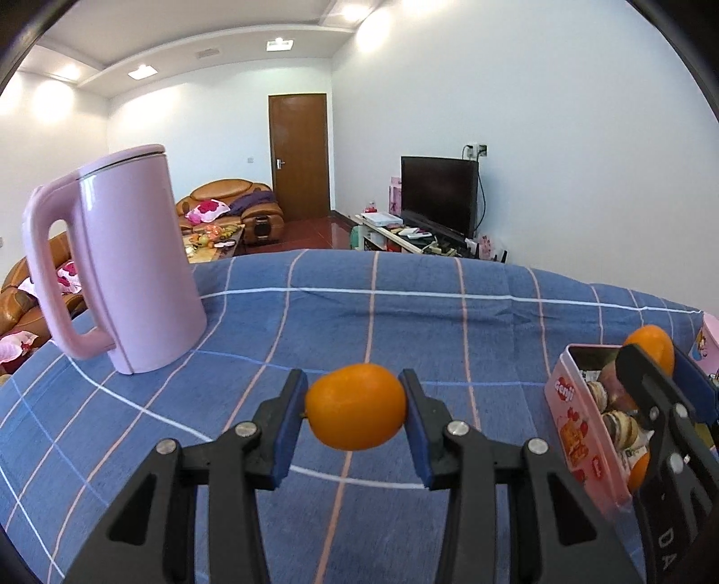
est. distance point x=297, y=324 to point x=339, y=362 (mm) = 64
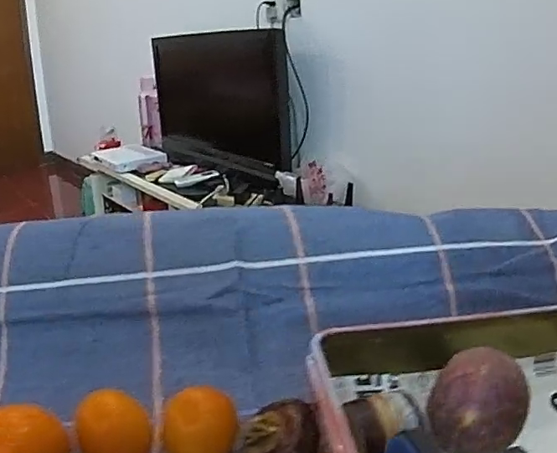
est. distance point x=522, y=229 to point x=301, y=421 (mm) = 228
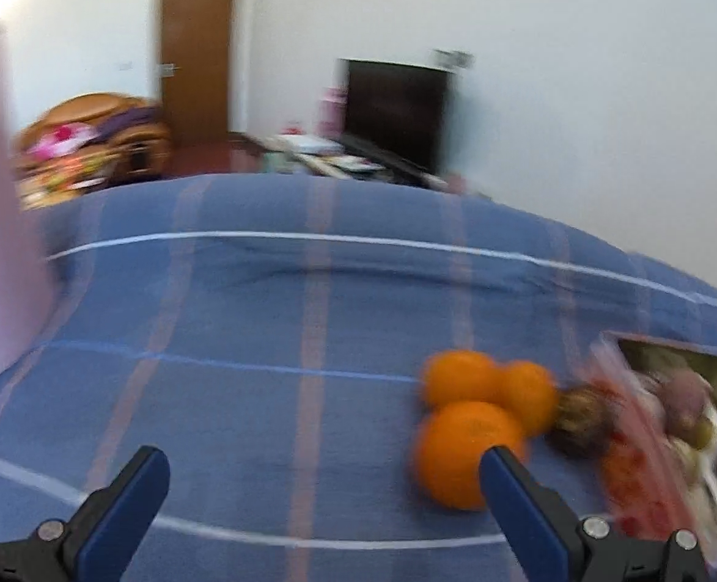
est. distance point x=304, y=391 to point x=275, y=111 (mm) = 3294
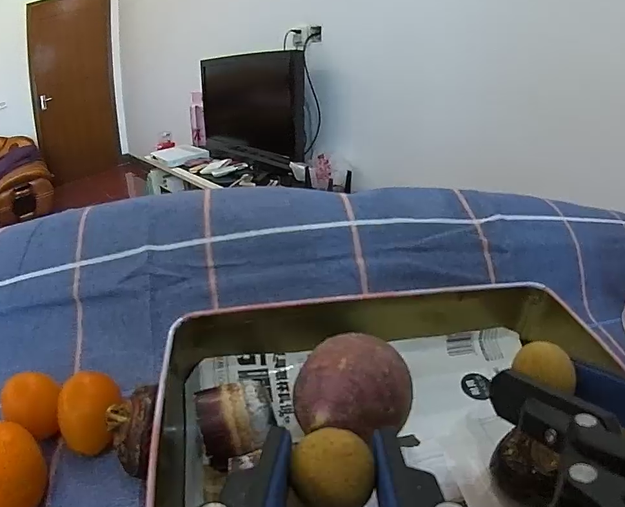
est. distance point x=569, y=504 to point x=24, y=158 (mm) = 3649
